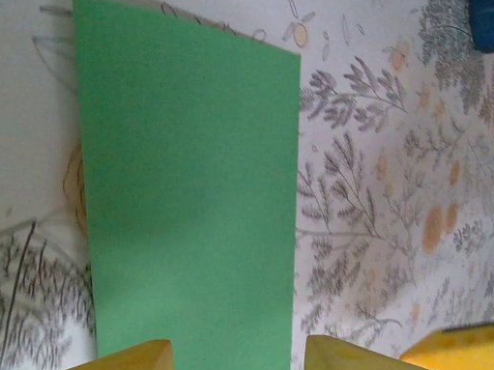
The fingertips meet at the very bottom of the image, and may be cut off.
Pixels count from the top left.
To land the fingertips on the thin bright green paper sheet at [188, 104], translate the gripper 0.02 m left, 0.05 m up and 0.06 m forward.
